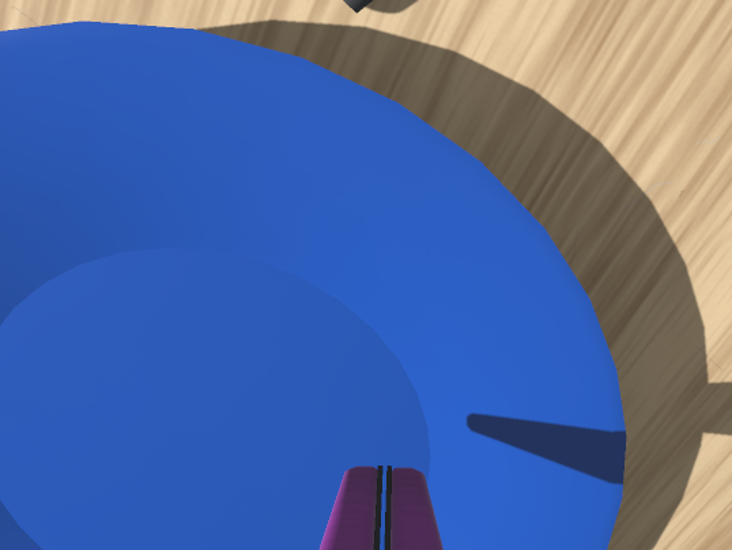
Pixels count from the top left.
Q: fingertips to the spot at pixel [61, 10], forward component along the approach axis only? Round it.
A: Close to 3 cm.
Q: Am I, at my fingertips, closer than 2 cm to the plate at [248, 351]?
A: No.
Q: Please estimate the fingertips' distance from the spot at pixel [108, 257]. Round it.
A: It's 8 cm.
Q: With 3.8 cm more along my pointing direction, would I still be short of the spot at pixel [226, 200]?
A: No.
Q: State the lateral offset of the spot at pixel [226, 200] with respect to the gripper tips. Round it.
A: 3 cm to the left to line up with the spot at pixel [226, 200].
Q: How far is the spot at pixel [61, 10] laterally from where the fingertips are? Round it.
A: 6 cm to the left.
